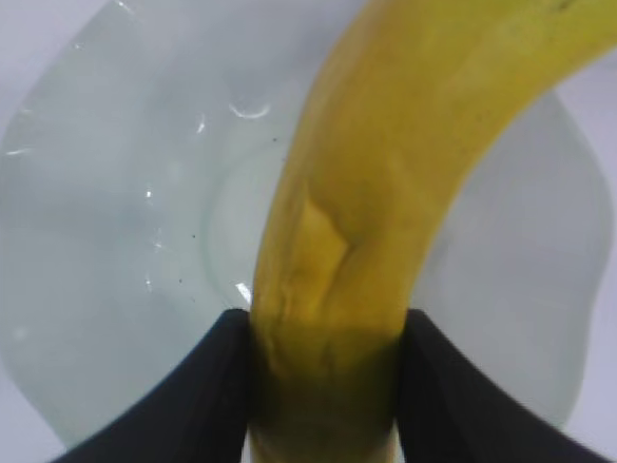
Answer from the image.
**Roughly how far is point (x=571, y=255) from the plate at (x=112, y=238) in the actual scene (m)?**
I'd say 0.203 m.

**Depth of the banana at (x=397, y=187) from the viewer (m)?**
Estimated at 0.092 m.

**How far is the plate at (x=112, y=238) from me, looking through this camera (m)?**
That's 0.229 m.

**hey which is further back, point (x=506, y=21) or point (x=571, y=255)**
Probably point (x=571, y=255).

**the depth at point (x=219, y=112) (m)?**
Roughly 0.233 m from the viewpoint.

